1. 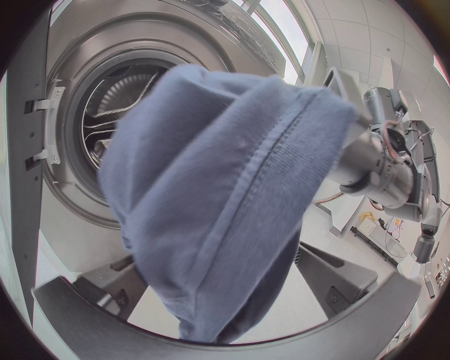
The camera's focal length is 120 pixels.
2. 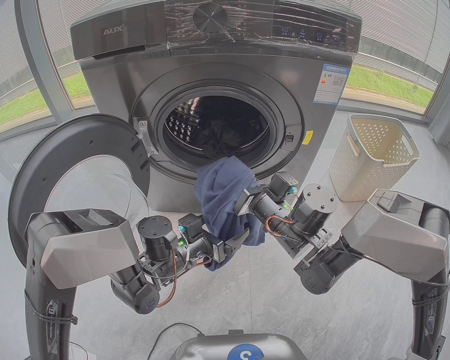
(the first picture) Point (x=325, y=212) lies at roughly 1.90 metres from the camera.
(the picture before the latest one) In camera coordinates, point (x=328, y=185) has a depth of 1.87 metres.
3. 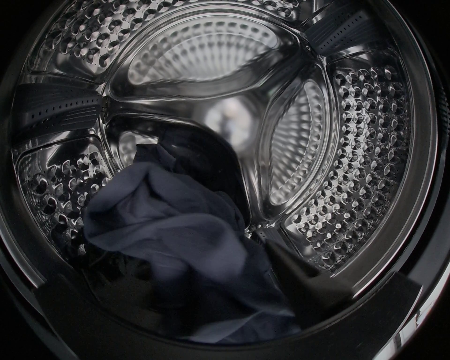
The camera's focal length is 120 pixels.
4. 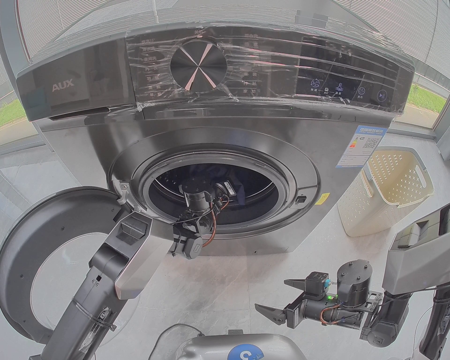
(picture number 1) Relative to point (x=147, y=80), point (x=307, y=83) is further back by 1.05 metres.
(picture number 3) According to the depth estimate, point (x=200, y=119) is 0.17 metres from the camera.
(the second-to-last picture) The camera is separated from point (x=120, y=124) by 0.17 metres.
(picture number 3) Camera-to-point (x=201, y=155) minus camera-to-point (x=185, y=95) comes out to 0.05 metres.
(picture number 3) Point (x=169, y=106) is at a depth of 0.16 metres.
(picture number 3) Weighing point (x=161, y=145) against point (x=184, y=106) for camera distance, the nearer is point (x=184, y=106).
